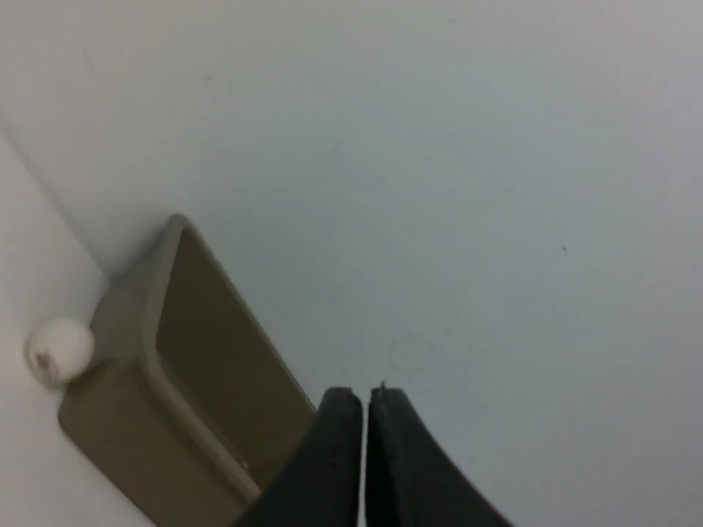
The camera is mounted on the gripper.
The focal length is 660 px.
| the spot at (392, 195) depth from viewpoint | 23.2 inches |
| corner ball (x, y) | (59, 350) |
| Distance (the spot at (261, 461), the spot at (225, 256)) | 9.1 inches |
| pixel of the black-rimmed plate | black-rimmed plate not visible |
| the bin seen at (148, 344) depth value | 16.0 inches |
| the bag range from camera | no bag in this image |
